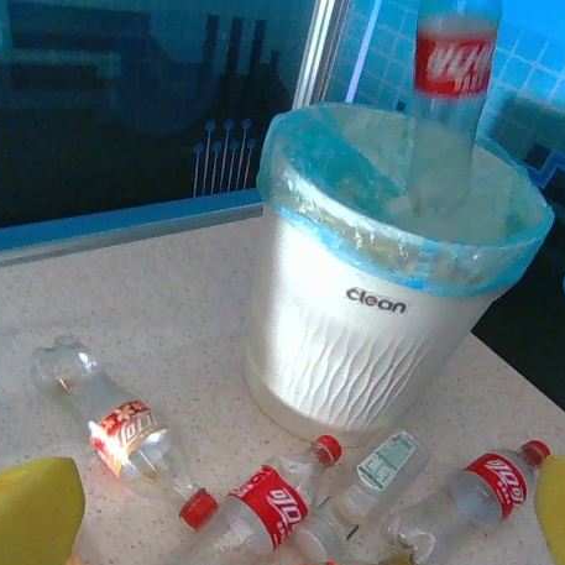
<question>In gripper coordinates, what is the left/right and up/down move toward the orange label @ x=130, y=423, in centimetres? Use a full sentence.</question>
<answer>To line the gripper up with the orange label @ x=130, y=423 in its own frame, it should move 15.9 cm to the left and 22.3 cm down.</answer>
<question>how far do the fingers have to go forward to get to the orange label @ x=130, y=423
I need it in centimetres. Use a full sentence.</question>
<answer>Along the gripper's pointing direction, the orange label @ x=130, y=423 lies ahead of the fingertips by 27.8 cm.</answer>
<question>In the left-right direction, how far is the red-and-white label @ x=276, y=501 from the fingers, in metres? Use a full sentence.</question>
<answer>The side offset from the fingertips to the red-and-white label @ x=276, y=501 works out to 0.024 m to the left.</answer>
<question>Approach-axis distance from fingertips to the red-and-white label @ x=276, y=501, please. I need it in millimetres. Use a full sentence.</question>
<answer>Ignoring sideways offset, the red-and-white label @ x=276, y=501 is ahead of the fingertips along the approach axis by 234 mm.</answer>
